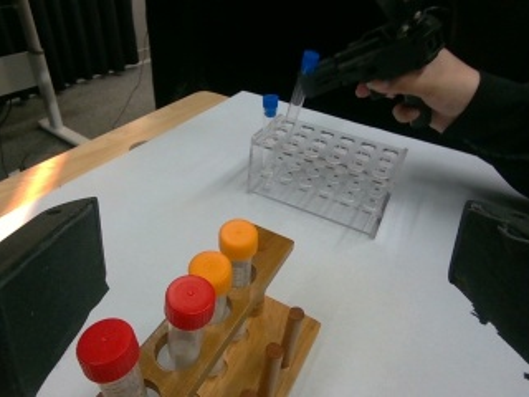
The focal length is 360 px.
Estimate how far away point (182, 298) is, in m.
0.146
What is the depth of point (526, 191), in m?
0.409
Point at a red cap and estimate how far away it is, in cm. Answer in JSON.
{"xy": [108, 343], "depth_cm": 12.9}
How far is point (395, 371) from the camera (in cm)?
26.4
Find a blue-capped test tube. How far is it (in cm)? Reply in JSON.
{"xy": [309, 60], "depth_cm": 37.2}
